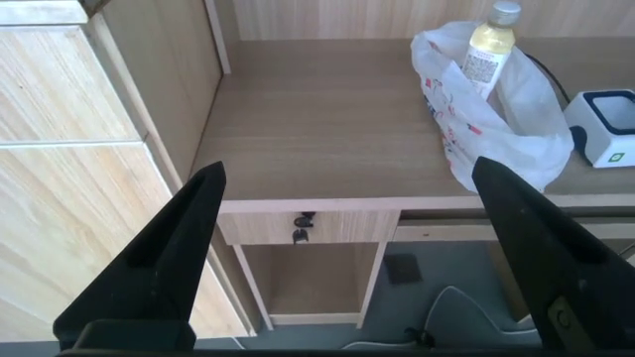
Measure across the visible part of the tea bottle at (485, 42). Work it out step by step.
Actual size ≈ 6.0 cm
Opposite edges: (472, 36), (508, 54)
Apparent size = √((508 − 472)² + (54 − 36)²) = 40 px
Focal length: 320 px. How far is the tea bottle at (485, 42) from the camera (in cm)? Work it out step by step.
Depth = focal length × actual size / apparent size = 320 × 6.0 / 40 = 48.0 cm
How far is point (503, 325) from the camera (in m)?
1.003
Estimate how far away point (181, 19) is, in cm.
45.5
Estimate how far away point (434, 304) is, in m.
1.040
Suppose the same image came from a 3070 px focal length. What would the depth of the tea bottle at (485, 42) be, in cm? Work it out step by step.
Depth = focal length × actual size / apparent size = 3070 × 6.0 / 40 = 460.5 cm
